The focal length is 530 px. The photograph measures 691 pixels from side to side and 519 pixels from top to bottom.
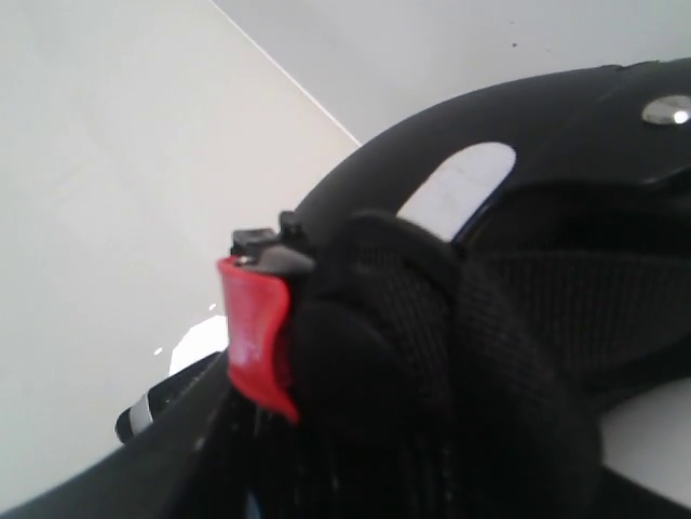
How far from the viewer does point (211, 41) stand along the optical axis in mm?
715

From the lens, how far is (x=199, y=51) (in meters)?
0.707

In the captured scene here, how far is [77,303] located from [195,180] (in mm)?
191

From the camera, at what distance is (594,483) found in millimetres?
64

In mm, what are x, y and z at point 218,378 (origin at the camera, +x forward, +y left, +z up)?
(95, 22, -25)

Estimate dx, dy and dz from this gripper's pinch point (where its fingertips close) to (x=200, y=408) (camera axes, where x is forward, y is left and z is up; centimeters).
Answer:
(-3.4, 2.3, 0.4)

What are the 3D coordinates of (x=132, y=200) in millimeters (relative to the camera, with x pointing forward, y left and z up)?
(628, 249, 42)

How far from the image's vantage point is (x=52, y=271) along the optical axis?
58.9cm

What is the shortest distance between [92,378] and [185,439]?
552 millimetres

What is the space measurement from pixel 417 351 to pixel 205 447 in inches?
1.31

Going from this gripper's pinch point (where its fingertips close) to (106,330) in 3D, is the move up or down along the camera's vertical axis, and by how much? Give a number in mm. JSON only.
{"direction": "down", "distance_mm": 69}

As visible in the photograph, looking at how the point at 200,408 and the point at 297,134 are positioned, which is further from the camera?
the point at 297,134

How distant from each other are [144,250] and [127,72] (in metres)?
0.236

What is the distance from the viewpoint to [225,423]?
0.084m

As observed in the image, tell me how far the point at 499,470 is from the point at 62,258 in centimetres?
62.0

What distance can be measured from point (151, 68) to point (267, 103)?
0.151 meters

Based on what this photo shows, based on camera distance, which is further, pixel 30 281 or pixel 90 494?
pixel 30 281

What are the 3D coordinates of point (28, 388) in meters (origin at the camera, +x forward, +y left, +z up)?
(0.549, 0.322, -0.155)

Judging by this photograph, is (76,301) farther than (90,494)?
Yes

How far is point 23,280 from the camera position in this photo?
582 mm

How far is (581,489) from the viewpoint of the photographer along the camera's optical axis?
2.48 inches

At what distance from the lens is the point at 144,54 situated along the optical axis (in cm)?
69.0

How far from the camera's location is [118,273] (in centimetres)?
59.9

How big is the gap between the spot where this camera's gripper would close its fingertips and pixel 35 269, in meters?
0.576

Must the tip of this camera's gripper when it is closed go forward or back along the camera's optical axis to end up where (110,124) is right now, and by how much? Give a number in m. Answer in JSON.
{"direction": "forward", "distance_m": 0.532}
